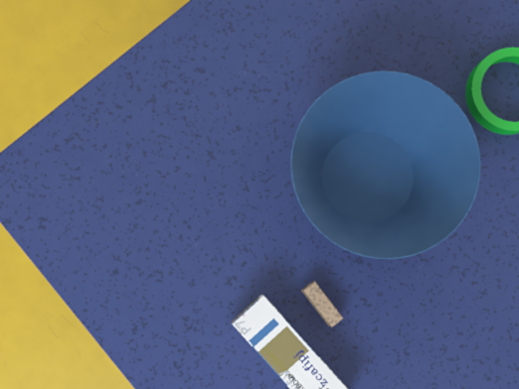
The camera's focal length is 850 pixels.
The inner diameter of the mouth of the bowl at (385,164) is 19.5 centimetres.
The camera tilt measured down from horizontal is 83°.
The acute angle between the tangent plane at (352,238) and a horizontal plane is 65°.
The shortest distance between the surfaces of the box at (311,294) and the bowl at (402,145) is 6.4 centimetres.
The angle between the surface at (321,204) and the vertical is 26°.
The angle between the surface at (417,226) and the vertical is 25°.
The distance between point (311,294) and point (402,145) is 20.4 centimetres.
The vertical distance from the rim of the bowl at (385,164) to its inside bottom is 9.9 centimetres.
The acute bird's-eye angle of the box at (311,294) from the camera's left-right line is 53°.
